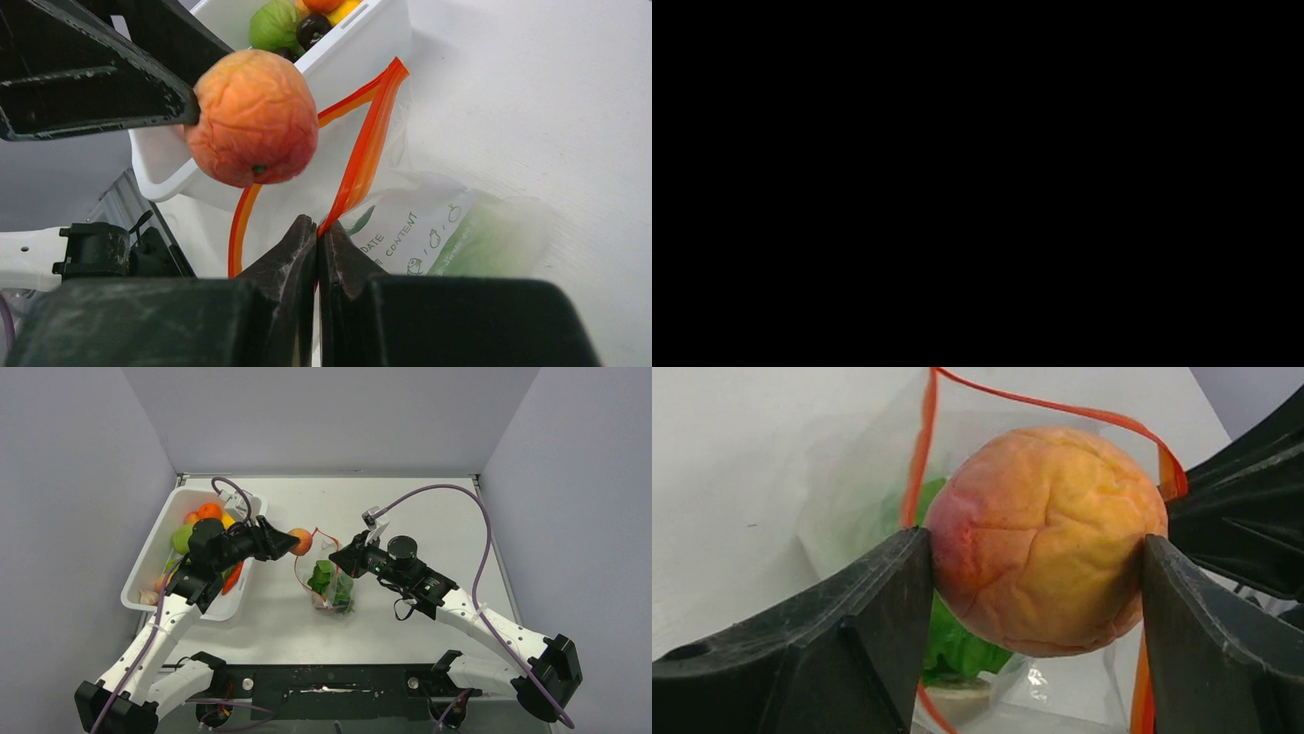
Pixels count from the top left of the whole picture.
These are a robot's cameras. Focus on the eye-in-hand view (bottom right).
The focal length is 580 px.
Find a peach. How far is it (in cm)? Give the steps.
Position in the image: (1042, 537)
Opposite edges: (1008, 649), (1075, 430)
Size in the image = sqrt((1075 - 1008)**2 + (649 - 430)**2) = 229 px
Actual size ~ 5.8 cm
Distance from the camera = focal length * actual size / size in the image = 580 * 5.8 / 229 = 14.7 cm
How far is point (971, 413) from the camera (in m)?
0.530
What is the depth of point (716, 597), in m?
0.352
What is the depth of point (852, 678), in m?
0.090
